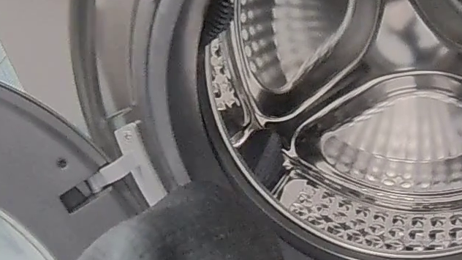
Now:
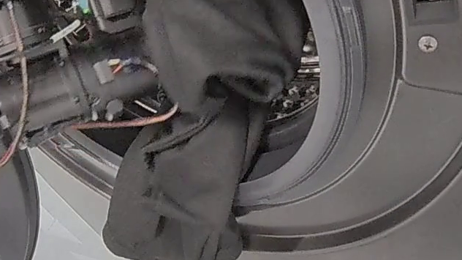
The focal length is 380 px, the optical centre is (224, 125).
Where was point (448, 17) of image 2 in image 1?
out of view
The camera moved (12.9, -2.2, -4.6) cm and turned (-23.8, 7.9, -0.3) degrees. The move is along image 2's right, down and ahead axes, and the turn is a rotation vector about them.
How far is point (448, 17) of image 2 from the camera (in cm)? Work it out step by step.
In image 1: out of view, so can't triangulate
Depth ≈ 14.1 cm
